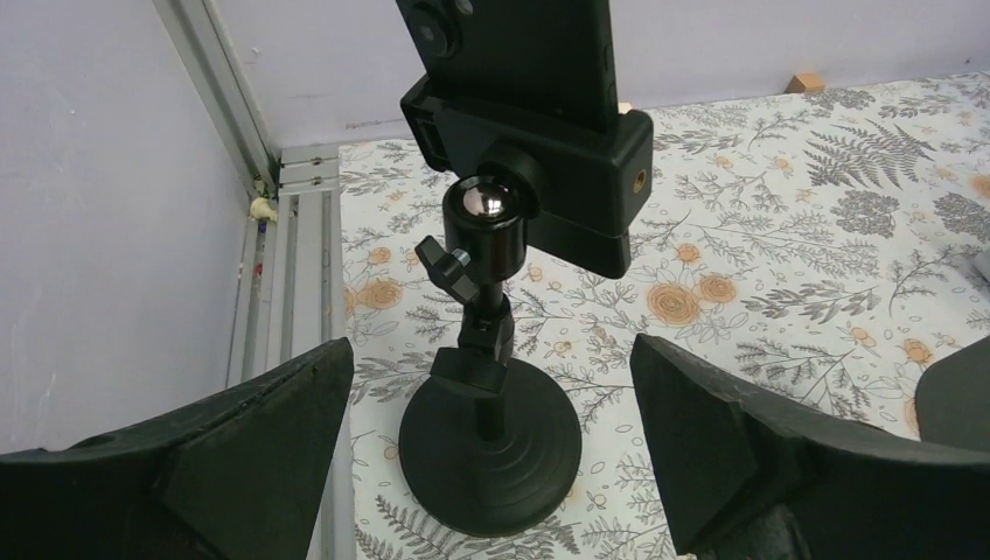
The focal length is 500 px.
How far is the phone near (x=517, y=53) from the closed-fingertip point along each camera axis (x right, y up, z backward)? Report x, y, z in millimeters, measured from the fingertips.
(8, 84, 8)
